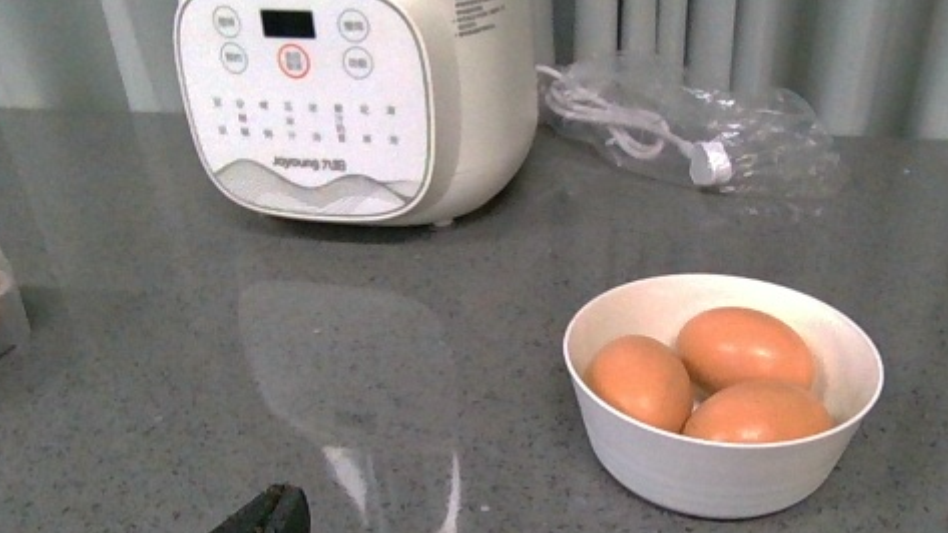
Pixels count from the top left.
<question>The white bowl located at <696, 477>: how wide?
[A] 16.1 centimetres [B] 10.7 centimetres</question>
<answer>[B]</answer>
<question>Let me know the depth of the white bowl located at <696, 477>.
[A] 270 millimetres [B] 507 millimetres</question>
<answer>[A]</answer>
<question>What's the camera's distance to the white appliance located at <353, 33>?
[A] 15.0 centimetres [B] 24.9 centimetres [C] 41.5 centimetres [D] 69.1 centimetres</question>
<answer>[C]</answer>
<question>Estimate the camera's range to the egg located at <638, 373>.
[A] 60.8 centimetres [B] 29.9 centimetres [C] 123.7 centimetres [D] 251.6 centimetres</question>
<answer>[B]</answer>
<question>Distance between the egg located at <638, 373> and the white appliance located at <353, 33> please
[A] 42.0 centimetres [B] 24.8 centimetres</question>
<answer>[B]</answer>
